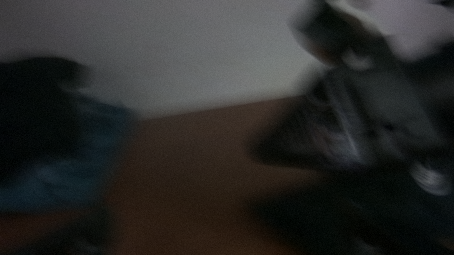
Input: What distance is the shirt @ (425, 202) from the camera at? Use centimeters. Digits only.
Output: 29.3
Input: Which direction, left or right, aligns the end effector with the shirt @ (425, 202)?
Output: right
